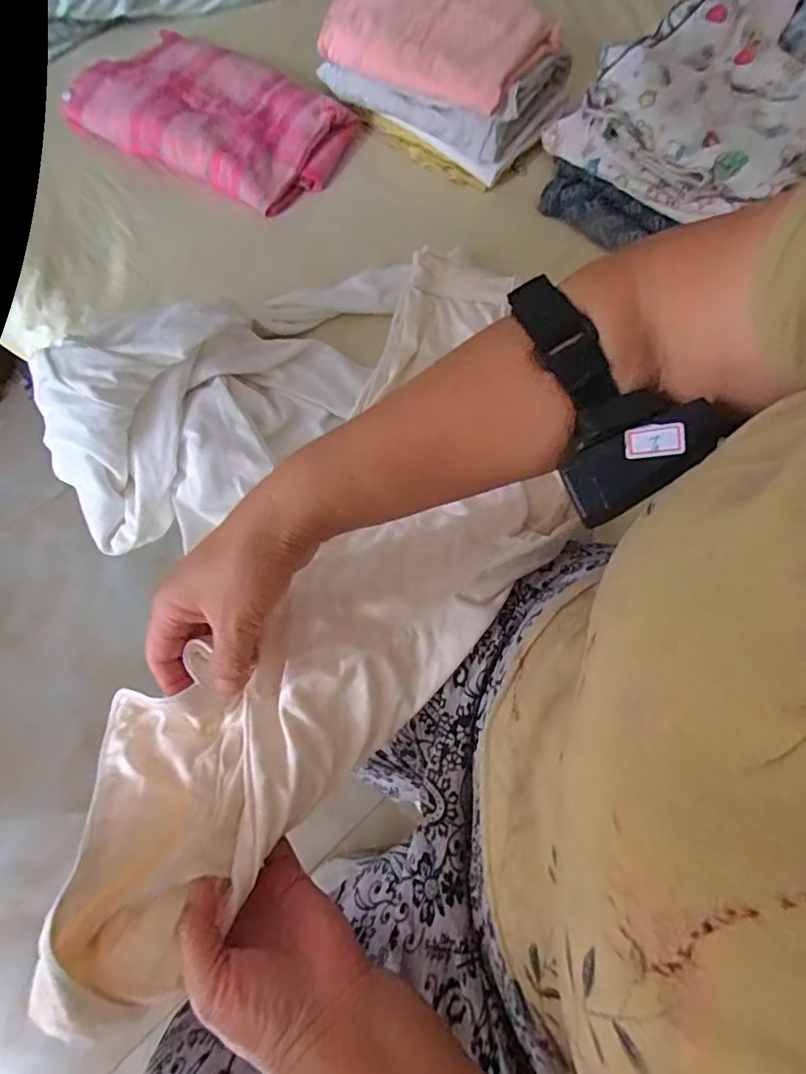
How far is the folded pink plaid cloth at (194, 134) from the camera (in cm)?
75.5
